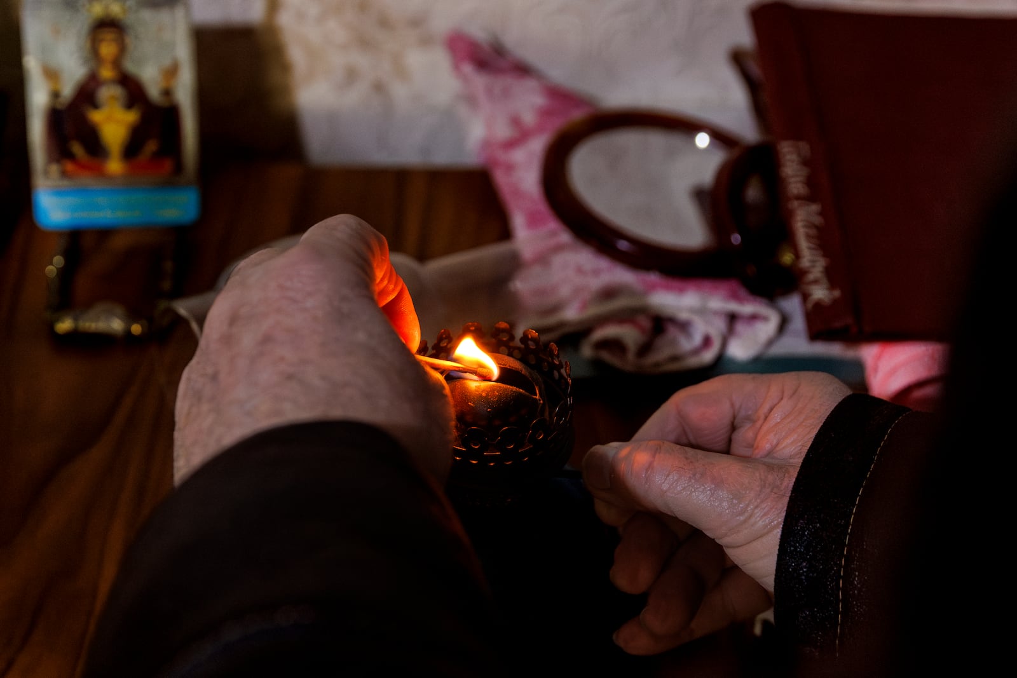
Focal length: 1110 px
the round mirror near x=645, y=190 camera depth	72.4 centimeters.
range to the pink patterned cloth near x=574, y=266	68.5 centimeters.
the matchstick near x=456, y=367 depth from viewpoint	46.0 centimeters.
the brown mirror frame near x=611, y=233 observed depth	67.5 centimeters.
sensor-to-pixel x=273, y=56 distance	81.2 centimeters.
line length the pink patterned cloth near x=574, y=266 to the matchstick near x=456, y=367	24.0 centimeters.
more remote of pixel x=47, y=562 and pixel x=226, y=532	Pixel x=47, y=562.
